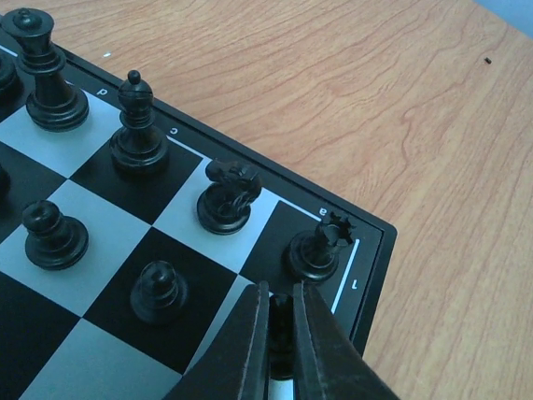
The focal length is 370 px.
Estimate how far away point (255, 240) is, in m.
0.122
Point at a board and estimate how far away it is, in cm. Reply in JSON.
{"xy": [65, 336], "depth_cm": 9.5}
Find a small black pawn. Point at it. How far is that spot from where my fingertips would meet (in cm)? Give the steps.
Where the fingertips would meet: pixel (282, 309), depth ≈ 9.5 cm
Small black pawn: pixel (57, 236), depth ≈ 9.5 cm
Ahead = object depth − fingertip depth = 9.5 − 9.5 = 0.0 cm
Right of the fingertips ≈ -5.9 cm
Down from the fingertips ≈ -1.9 cm
Total distance = √(ahead² + right² + down²) = √(0.0² + (-5.9)² + (-1.9)²) = 6.2 cm
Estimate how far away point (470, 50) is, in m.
0.257
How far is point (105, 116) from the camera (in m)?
0.134
